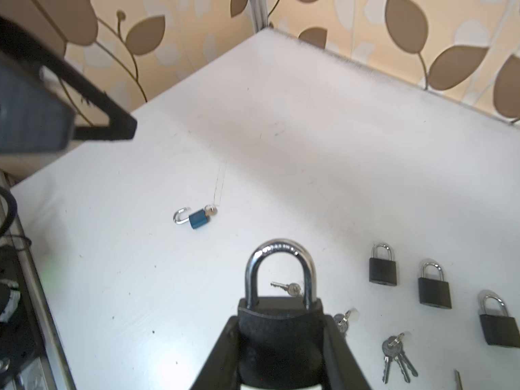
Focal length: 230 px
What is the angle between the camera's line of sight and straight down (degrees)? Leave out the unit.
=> 35
